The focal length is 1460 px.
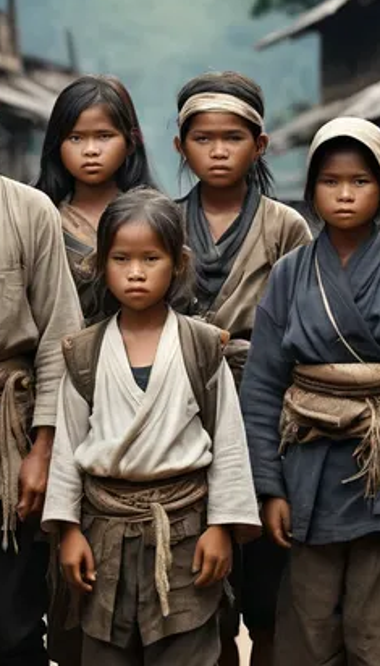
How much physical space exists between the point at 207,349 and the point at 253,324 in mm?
387

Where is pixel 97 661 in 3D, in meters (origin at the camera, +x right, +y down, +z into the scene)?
(-0.23, 0.83, 3.76)

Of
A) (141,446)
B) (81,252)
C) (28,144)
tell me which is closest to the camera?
(141,446)

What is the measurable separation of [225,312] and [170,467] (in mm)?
652

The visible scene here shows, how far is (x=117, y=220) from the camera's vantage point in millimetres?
3697

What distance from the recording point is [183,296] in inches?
153

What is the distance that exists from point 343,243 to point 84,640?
1248 mm

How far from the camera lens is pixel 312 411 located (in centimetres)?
384

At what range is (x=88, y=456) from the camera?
370 centimetres

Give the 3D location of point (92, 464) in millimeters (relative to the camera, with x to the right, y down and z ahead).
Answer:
(-244, 330, 3700)

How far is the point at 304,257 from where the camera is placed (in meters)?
3.97

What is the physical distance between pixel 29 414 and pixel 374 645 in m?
1.08

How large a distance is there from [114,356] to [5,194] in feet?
1.92

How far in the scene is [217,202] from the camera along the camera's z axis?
14.1 ft

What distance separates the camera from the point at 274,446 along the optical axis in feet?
12.9

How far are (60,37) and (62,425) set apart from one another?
6192cm

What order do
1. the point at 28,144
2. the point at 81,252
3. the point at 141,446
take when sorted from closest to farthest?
the point at 141,446, the point at 81,252, the point at 28,144

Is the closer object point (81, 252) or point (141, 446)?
point (141, 446)

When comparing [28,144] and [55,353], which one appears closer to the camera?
[55,353]

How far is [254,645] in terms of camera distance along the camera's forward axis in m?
4.27

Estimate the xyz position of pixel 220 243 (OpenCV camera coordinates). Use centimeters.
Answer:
(9, -26, 422)

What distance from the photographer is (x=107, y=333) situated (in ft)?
12.5

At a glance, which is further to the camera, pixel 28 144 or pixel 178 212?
pixel 28 144
